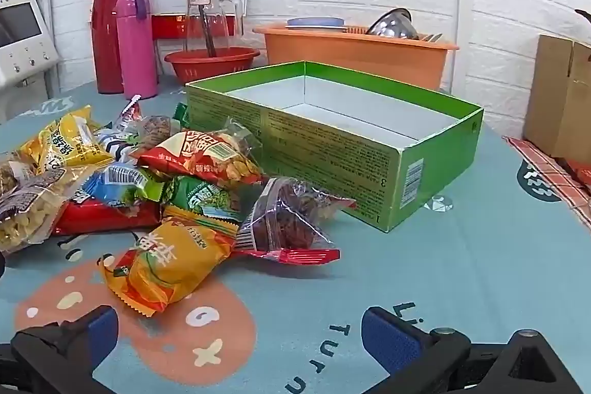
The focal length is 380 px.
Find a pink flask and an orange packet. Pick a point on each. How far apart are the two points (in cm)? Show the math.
Pink flask: pixel (132, 10), depth ≈ 56.0 cm
Orange packet: pixel (167, 264), depth ≈ 21.3 cm
Difference in the image plane ≈ 40.2 cm
Depth difference = 56.0 - 21.3 = 34.7 cm
Distance = √(difference in the image plane² + depth difference²) = √(40.2² + 34.7²) = 53.1 cm
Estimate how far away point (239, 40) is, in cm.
72.6
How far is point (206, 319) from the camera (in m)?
0.21
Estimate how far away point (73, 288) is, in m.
0.24
